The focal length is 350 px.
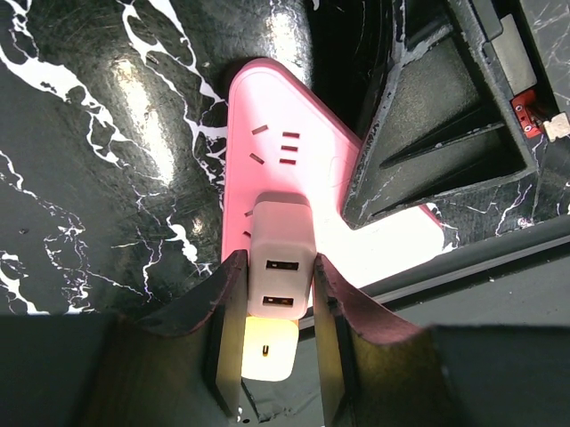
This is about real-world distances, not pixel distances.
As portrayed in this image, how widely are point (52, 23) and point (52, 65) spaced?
17 millimetres

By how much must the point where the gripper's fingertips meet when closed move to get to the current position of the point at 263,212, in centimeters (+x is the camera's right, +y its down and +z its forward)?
(-0.8, -2.1, 0.1)

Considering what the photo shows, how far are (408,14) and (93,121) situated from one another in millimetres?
148

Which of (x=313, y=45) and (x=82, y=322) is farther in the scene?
(x=313, y=45)

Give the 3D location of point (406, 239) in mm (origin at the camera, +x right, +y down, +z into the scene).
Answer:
(61, 12, 177)

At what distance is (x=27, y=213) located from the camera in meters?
0.185

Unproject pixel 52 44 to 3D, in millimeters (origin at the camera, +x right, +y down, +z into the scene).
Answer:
(-103, -76, 152)

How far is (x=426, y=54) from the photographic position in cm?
11.9

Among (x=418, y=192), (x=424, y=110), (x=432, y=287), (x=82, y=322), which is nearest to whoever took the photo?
(x=82, y=322)

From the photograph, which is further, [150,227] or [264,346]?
[150,227]

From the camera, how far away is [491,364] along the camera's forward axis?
0.031 meters

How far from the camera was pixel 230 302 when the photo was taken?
0.301 ft

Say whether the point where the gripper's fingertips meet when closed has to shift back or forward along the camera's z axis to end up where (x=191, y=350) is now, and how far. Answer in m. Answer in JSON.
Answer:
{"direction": "back", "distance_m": 0.096}

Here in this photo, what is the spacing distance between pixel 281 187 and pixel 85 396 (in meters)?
0.140

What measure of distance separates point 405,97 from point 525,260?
9.06 inches

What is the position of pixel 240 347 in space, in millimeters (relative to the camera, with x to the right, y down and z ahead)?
(-15, 42, 111)

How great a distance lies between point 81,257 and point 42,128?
0.076m

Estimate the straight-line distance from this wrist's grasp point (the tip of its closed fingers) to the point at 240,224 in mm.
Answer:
38

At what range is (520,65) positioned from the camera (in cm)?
12.0

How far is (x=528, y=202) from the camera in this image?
248 millimetres

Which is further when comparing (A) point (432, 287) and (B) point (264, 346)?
(A) point (432, 287)

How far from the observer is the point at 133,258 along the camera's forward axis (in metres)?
0.210

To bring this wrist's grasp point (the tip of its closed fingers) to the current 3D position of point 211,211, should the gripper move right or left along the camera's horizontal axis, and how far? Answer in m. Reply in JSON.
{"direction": "left", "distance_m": 0.042}

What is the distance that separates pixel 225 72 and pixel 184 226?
9.0 centimetres

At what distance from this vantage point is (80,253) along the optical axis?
20.2 centimetres

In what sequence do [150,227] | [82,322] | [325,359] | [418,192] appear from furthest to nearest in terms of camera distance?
1. [150,227]
2. [418,192]
3. [325,359]
4. [82,322]

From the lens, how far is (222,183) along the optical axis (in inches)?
7.79
